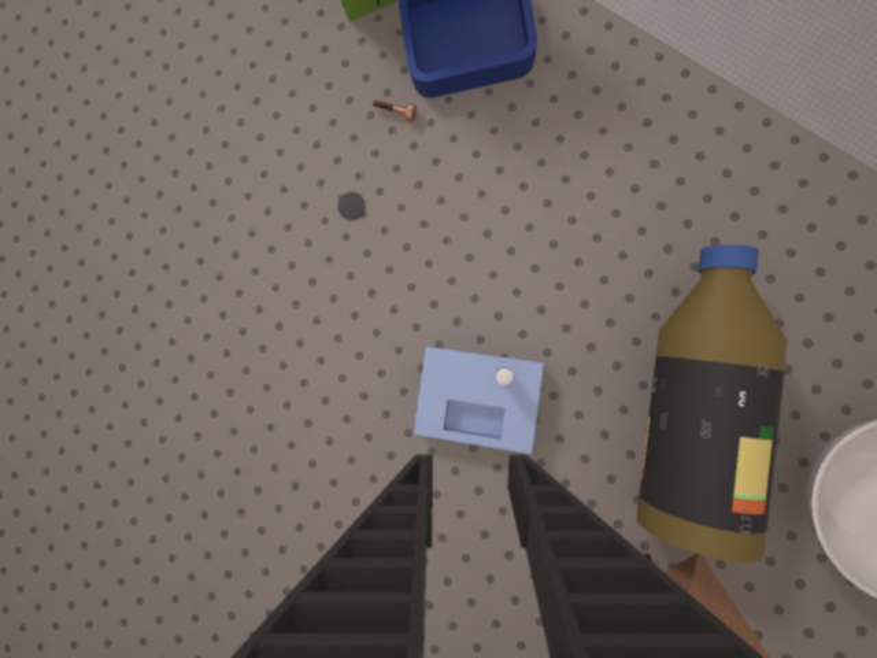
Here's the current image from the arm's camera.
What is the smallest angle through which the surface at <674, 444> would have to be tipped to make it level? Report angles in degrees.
52
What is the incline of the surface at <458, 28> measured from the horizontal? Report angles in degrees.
0
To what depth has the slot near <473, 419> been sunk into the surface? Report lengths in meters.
0.013
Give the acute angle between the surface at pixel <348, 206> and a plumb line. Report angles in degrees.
90
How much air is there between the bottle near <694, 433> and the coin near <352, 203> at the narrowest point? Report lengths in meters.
0.222
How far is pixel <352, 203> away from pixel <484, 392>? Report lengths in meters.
0.172
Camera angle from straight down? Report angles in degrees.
8
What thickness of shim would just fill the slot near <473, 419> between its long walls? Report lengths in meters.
0.021
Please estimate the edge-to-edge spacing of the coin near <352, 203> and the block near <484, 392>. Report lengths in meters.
0.113
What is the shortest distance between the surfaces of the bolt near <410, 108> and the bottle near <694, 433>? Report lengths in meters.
0.218
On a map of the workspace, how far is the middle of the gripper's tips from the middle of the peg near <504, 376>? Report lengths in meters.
0.023
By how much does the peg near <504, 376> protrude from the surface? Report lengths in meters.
0.028
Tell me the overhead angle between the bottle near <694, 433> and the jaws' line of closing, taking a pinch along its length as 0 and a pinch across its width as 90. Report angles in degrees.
82
